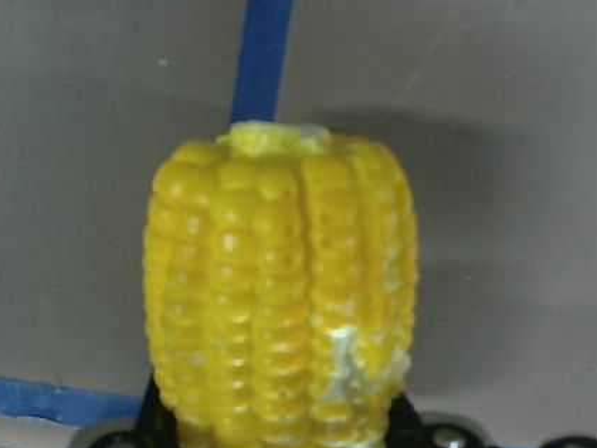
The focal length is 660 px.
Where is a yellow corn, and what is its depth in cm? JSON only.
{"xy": [281, 245], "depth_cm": 10.5}
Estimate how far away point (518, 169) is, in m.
0.150
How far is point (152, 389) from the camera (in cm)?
13.3
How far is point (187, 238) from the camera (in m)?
0.109
